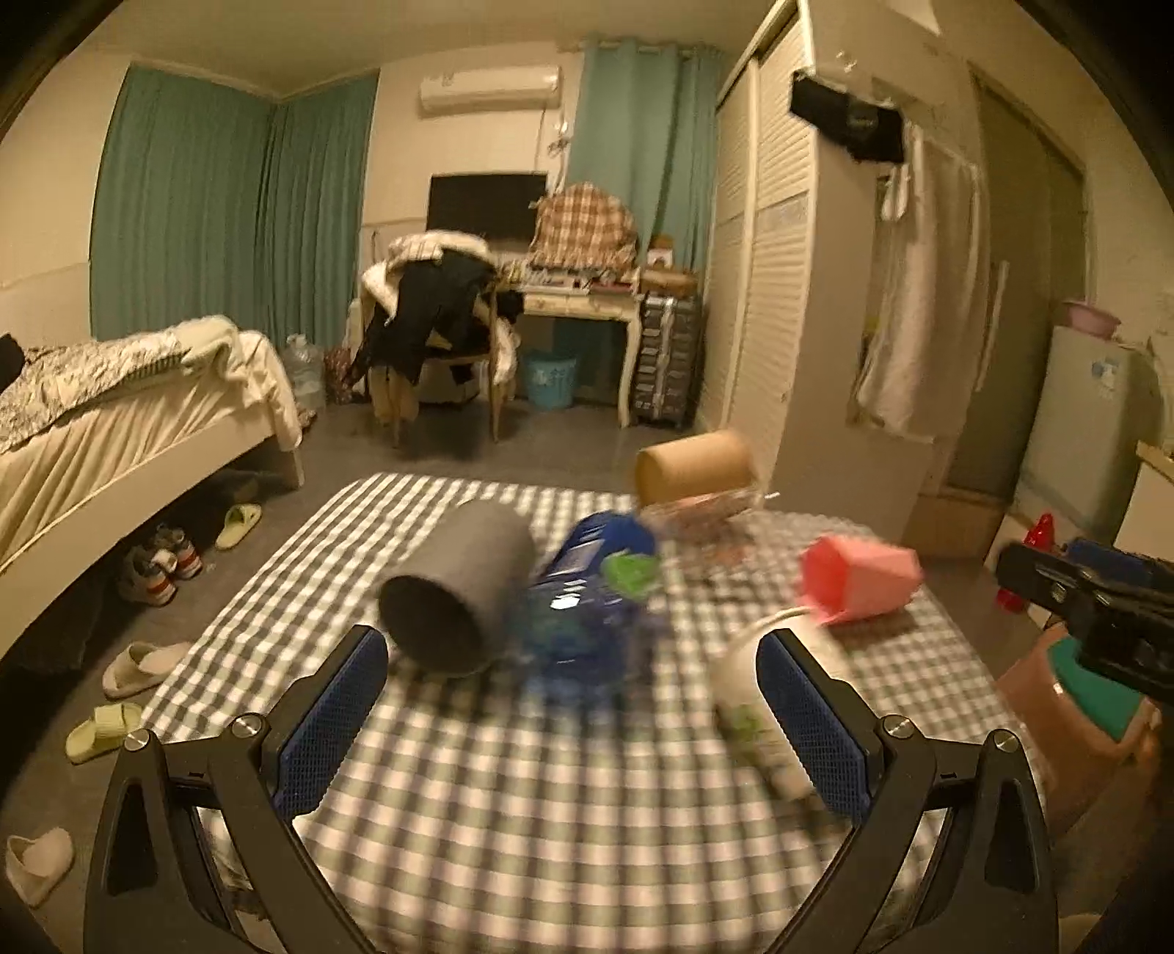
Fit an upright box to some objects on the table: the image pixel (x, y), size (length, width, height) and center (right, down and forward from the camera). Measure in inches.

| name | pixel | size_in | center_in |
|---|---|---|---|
| blue plastic bottle | [582, 640] | [3.7, 2.2, 2.6] | [0.1, 2.9, 9.7] |

